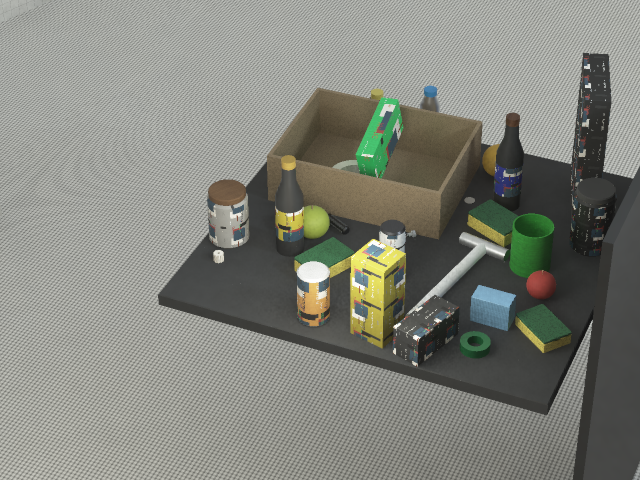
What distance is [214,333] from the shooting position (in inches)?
172.91

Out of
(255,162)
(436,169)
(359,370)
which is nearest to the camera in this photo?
(436,169)

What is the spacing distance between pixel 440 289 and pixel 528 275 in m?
0.20

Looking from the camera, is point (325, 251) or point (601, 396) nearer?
point (601, 396)

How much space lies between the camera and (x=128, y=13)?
227.41 inches

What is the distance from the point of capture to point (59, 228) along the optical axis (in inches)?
187.81

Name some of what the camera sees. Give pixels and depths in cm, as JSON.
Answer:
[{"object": "sponge", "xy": [327, 256], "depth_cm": 341.5}, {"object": "mug", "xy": [531, 244], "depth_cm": 335.7}]

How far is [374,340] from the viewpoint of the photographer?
3.24m

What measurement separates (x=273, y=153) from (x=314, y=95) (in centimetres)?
24.9

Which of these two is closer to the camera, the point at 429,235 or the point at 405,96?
the point at 429,235

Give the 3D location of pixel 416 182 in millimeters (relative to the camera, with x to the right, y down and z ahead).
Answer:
(218, -130, 3683)

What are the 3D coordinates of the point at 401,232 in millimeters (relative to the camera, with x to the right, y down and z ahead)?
(166, -15, 3322)

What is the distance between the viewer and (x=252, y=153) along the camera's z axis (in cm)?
507.4

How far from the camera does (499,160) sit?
352.9 centimetres

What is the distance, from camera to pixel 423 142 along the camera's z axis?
375.2 cm

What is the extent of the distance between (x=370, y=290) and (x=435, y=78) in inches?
92.67

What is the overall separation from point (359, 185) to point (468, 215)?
0.25 metres

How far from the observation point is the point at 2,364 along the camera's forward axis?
429.7 cm
